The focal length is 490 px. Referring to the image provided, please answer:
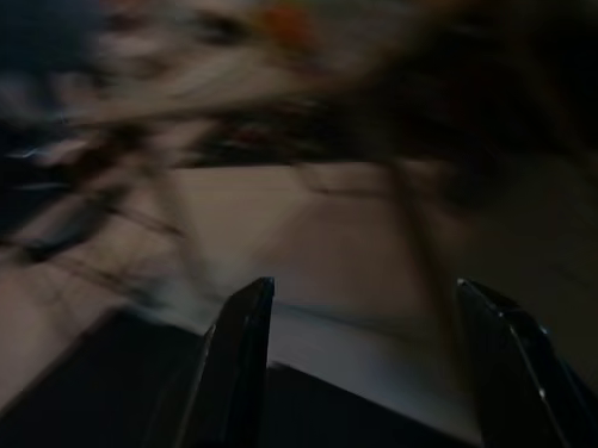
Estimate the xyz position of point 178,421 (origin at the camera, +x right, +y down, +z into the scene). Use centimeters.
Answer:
(-1.7, 2.8, 7.1)

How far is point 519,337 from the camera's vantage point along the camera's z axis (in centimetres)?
8.1

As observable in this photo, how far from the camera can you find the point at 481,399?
9.5 cm

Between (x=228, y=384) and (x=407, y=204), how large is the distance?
71.6 centimetres

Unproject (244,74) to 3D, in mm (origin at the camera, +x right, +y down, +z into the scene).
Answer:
(-94, -261, 850)

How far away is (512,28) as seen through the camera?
987mm

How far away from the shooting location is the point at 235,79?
0.851 metres

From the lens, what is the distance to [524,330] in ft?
0.272

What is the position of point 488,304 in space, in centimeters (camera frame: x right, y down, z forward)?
(3.7, 1.6, 9.3)

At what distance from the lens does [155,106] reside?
92.8 centimetres

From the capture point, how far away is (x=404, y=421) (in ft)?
2.728

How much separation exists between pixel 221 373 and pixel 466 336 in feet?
0.185

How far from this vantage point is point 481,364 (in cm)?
9.5

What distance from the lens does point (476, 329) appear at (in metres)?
0.099
